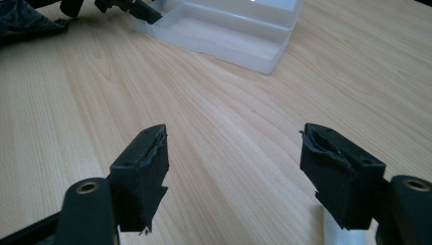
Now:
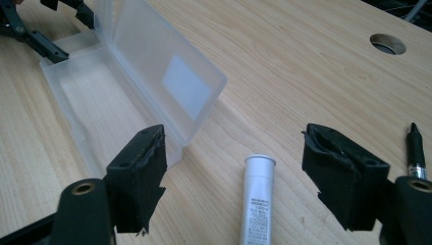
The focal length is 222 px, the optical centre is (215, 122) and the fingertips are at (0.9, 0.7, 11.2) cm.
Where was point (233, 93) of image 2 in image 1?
[299, 115]
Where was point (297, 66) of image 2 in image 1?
[370, 86]
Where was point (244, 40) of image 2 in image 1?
[305, 54]
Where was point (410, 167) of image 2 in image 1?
out of view
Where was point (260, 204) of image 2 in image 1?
out of view
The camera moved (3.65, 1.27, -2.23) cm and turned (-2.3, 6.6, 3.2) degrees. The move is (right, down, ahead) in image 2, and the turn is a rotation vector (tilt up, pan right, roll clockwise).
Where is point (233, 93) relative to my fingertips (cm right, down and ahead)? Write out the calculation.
Match in image 1: (299, 115)
Lens distortion: small
Without the rotation = (299, 115) rotated by (2.3, -6.6, -3.2) degrees = (270, 103)
Disparity in x = 270 - 233 = 37 px
Pixels from centre = 270 - 215 = 55 px
Depth = (focal length * move right - pixels from centre * move ahead) / disparity = (222 * 3.65 - 55 * (-2.23)) / 37 = (810.3 - (-122.65)) / 37 = 932.95 / 37 = 25.2 cm
Right of the camera = (x - centre x) * depth / focal length = (233 - 215) * 25.2 / 222 = 2.0 cm
Down from the camera = (y - centre y) * depth / focal length = (93 - 122) * 25.2 / 222 = -3.3 cm
From the fingertips = (right, down, depth) - fingertips = (2.0, -3.3, 25.2) - (0.9, 0.7, 11.2) = (1.1, -4.0, 14.0) cm
Between the fingers? no
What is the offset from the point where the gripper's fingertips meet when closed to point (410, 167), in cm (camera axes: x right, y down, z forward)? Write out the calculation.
Match in image 1: out of view, so can't triangulate
Estimated depth ~ 20.5 cm
Right of the camera ~ 18.2 cm
Down from the camera ~ 4.2 cm
From the fingertips = (right, down, depth) - fingertips = (18.2, 4.2, 20.5) - (0.9, 0.7, 11.2) = (17.3, 3.5, 9.3) cm
Between the fingers? no
